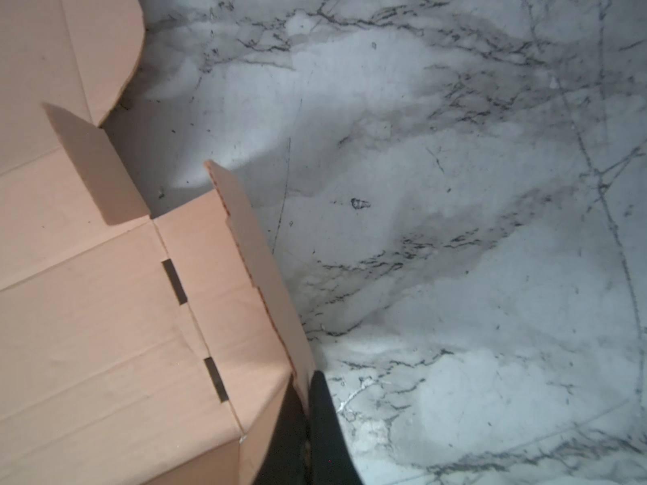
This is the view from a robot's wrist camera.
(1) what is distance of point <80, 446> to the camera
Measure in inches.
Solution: Around 5.0 in
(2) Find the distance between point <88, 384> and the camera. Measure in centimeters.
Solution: Around 12.4 cm
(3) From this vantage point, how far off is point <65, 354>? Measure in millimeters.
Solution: Around 123 mm
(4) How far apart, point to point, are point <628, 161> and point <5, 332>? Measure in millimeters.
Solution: Around 284 mm
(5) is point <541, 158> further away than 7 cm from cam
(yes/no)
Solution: Yes
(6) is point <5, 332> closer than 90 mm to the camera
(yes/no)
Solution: No
